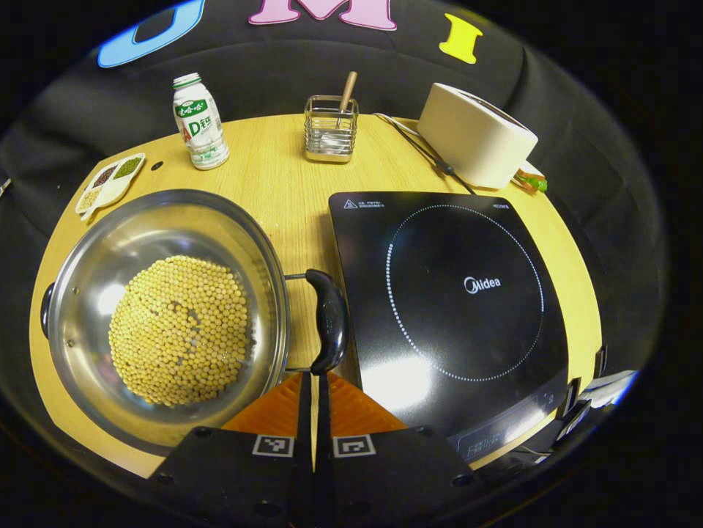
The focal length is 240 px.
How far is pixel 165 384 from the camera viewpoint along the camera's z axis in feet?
0.457

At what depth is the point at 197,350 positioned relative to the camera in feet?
0.545

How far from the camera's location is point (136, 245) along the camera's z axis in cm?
17.9

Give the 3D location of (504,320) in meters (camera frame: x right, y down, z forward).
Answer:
(0.147, 0.057, 0.182)

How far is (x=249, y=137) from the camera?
363 mm

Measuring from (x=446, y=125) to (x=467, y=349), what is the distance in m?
0.394

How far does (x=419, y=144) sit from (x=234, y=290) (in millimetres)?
447

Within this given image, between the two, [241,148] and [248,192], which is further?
[241,148]

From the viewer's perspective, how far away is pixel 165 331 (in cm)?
16.6

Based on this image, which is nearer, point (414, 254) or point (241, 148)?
point (414, 254)

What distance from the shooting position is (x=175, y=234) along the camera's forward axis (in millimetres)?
196

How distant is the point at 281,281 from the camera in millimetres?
153

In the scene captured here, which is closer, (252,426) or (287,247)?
(252,426)

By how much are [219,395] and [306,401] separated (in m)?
0.121

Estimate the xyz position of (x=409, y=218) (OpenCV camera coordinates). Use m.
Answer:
(0.058, -0.049, 0.221)

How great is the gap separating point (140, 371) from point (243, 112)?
2.124 feet

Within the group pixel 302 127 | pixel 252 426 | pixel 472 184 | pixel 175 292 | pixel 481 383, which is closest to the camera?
pixel 252 426

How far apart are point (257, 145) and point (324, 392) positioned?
430mm

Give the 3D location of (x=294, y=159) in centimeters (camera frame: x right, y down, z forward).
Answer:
(-8.4, -19.0, 33.3)

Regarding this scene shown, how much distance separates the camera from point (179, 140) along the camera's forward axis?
353 mm

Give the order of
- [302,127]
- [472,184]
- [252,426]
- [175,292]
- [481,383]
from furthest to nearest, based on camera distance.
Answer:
[302,127] > [472,184] > [175,292] > [481,383] > [252,426]

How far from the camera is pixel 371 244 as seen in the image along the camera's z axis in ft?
0.661
